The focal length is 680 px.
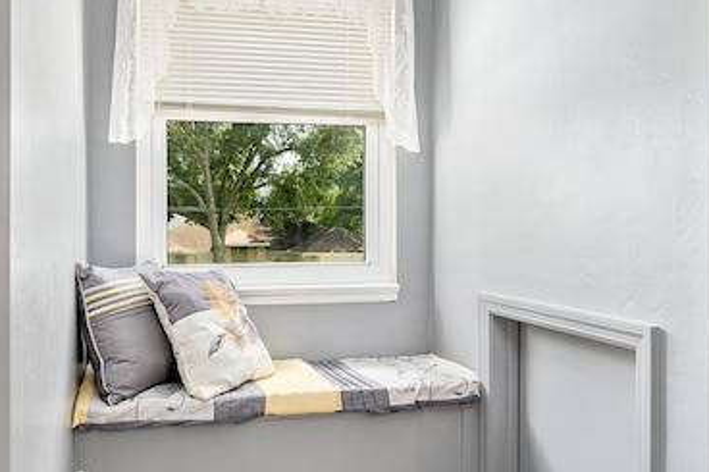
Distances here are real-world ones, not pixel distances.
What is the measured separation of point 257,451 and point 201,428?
0.66 feet

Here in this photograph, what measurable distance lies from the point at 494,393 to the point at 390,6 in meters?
1.55

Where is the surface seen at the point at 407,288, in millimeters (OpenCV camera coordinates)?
(216, 217, 2877)

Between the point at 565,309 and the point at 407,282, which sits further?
the point at 407,282

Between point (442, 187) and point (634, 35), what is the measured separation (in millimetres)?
1163

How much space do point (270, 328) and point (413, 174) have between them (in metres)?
0.87

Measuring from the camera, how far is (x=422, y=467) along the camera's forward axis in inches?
92.9

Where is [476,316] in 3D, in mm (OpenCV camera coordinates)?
(434, 291, 2492)

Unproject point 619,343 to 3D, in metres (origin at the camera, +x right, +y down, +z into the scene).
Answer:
(0.66, 0.27, 1.76)

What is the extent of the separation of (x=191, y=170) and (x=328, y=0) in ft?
2.84

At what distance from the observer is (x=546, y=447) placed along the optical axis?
2253 millimetres

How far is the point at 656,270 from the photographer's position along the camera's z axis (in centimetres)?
164

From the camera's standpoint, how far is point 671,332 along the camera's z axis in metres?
1.60

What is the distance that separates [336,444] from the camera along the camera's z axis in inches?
89.5

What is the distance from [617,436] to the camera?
75.6 inches

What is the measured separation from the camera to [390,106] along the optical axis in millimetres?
2754

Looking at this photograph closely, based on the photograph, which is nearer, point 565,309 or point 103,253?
point 565,309

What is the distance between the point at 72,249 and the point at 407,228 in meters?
1.37

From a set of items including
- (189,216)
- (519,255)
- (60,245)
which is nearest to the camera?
(60,245)

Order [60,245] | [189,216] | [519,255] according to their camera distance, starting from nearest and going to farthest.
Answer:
[60,245] < [519,255] < [189,216]

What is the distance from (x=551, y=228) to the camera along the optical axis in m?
2.05

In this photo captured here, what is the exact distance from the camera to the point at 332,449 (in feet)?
7.44

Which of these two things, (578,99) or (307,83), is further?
(307,83)
